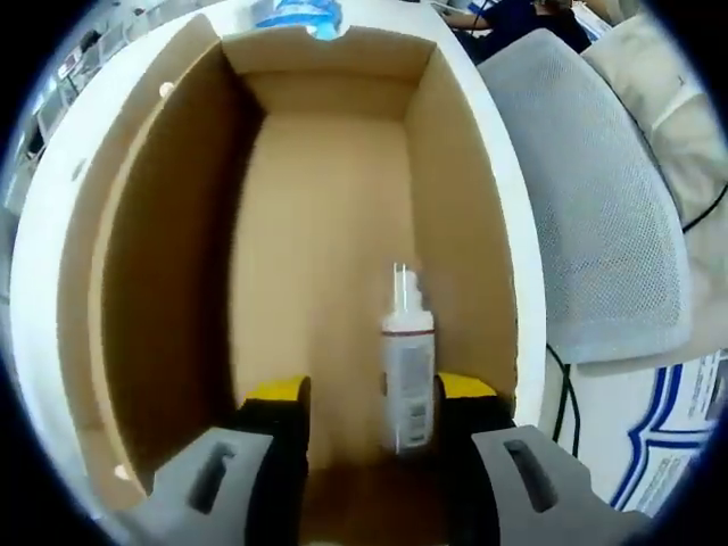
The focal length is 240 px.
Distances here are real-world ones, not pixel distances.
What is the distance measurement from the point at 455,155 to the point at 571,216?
8.59 inches

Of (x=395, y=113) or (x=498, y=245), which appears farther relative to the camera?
(x=395, y=113)

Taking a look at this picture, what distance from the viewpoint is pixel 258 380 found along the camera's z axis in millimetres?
127

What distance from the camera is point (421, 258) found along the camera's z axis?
15.5 cm

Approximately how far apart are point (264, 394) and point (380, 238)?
11.8 cm

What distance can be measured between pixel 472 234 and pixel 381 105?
14.9cm

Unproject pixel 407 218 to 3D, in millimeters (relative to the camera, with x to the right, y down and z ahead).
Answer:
(25, -38, 169)

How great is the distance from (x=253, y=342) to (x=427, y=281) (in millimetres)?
116

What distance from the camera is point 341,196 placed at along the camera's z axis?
0.161 metres

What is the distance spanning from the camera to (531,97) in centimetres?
21.3

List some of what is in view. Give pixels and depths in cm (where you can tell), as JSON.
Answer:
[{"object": "grey mesh chair", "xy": [604, 215]}, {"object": "small white spray bottle", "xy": [407, 374], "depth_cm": 11.9}, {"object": "open brown cardboard box", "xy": [171, 228], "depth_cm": 9.1}]

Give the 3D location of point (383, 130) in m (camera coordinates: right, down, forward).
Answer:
(0.010, -0.122, 0.183)

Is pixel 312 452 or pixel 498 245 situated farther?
pixel 312 452

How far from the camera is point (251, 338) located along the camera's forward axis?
0.132m

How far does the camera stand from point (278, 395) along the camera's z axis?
87mm

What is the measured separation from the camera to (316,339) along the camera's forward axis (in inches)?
5.50

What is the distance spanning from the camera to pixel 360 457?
0.128m

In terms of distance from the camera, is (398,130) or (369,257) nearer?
(369,257)
